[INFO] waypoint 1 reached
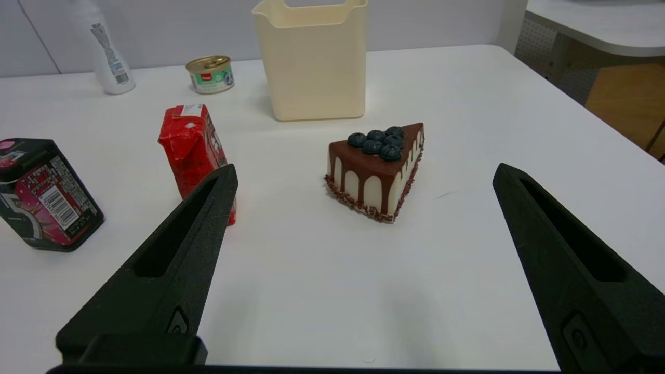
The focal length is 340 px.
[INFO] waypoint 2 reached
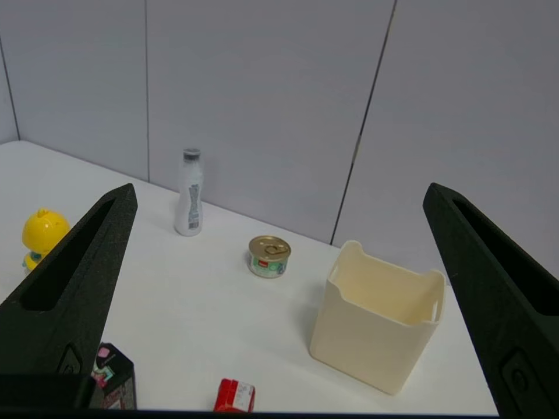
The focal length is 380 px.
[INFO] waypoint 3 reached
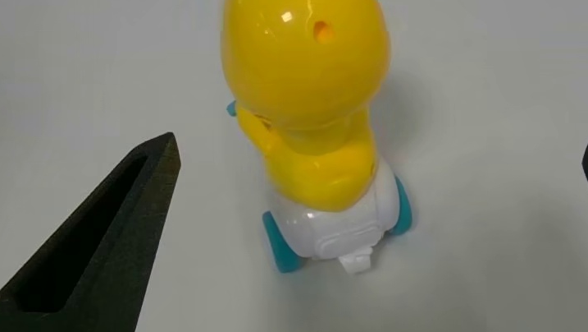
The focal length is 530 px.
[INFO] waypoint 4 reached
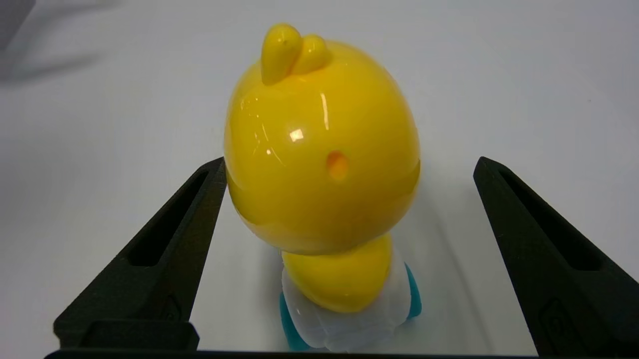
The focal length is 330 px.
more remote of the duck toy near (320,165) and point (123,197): point (123,197)
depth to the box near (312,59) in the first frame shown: 36.9 cm
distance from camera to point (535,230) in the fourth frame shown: 8.2 cm
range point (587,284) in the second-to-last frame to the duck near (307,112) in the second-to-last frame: 14.2 cm
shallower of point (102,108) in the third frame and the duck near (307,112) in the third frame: the duck near (307,112) in the third frame
